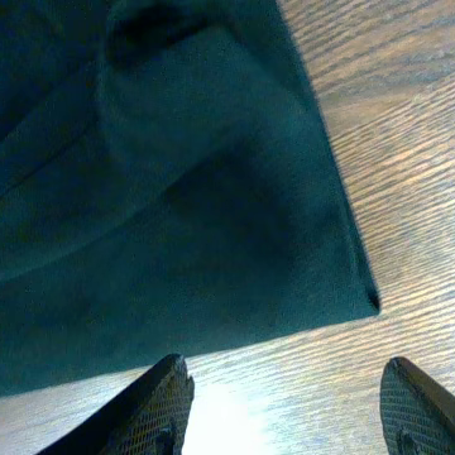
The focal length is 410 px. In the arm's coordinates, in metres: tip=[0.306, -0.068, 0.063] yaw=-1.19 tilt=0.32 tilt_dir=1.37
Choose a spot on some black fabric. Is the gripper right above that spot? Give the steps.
Black fabric: at (120, 228)
Where the gripper would land: (332, 272)
Gap right in the image ~ -0.097 m
Gap up in the image ~ 0.011 m
Image right, in the arm's axes = (cos(yaw), sin(yaw)) = (cos(-1.19), sin(-1.19)) = (0.372, -0.928)
Image up, in the arm's axes = (-sin(yaw), cos(yaw)) = (0.928, 0.372)
Move = gap right * image right + gap up * image up = -0.097 * (0.372, -0.928) + 0.011 * (0.928, 0.372) = (-0.026, 0.094) m
Goal = tip + move = (0.306, -0.068) + (-0.026, 0.094) = (0.280, 0.026) m
Length of the move = sqrt((-0.026)**2 + 0.094**2) = 0.098 m
Lined up (within 0.02 m)? 0.098 >= 0.02, so no
